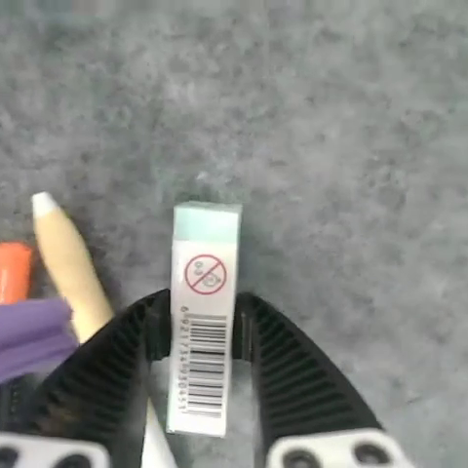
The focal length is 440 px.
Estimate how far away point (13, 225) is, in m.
0.123
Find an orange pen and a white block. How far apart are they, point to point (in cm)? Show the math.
Orange pen: at (9, 272), depth ≈ 11.7 cm
White block: at (206, 245), depth ≈ 11.0 cm
Difference across the image ≈ 5.3 cm
Depth difference = 11.7 − 11.0 = 0.7 cm
Straight-line distance = √(difference across the image² + depth difference²) = √(5.3² + 0.7²) = 5.3 cm
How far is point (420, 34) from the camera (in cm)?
11.4
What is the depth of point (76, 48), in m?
0.115
